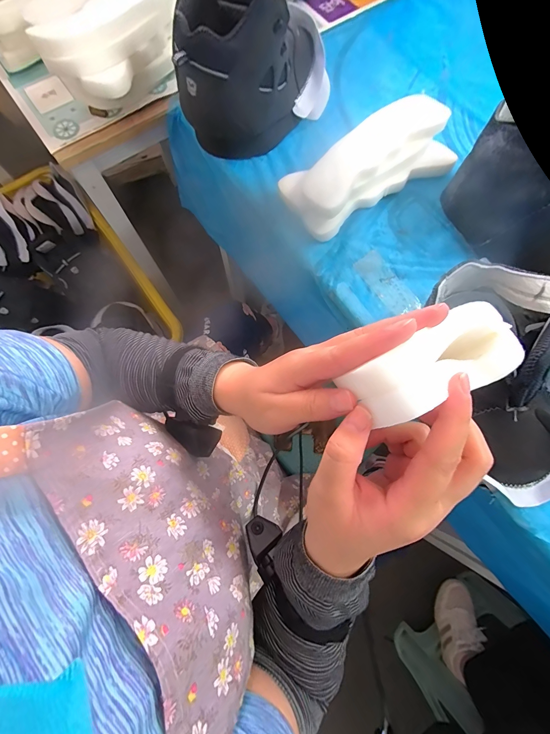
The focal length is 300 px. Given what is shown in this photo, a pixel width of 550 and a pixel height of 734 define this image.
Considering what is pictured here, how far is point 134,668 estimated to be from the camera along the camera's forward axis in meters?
0.178

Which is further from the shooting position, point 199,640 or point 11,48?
point 11,48

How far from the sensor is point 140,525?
232 millimetres

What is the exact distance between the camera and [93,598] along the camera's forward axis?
18.2cm

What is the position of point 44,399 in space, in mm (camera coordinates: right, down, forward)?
(-183, 25, 241)

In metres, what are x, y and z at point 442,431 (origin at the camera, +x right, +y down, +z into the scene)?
(0.086, 0.033, 0.155)

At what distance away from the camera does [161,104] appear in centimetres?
52.7

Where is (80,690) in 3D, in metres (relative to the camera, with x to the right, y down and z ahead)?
(-0.102, 0.168, 0.158)

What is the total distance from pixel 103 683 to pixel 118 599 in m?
0.037

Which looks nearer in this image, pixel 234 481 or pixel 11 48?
pixel 234 481

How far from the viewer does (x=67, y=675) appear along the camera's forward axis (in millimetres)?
157

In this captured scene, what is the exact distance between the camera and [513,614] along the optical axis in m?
0.847

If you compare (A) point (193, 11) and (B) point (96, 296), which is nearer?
(A) point (193, 11)

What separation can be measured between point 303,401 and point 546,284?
0.298m

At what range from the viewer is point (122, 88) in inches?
16.66

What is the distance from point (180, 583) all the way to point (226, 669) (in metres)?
0.064

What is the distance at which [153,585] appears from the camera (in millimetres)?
212

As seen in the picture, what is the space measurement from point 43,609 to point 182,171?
69.9cm

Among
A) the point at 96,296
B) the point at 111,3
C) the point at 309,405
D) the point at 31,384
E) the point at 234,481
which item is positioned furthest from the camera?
the point at 96,296

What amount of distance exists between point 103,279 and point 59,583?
1132mm

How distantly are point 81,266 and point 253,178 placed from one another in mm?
811

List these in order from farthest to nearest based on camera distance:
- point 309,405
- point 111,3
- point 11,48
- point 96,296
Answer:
point 96,296 → point 11,48 → point 111,3 → point 309,405

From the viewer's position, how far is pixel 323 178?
16.89 inches
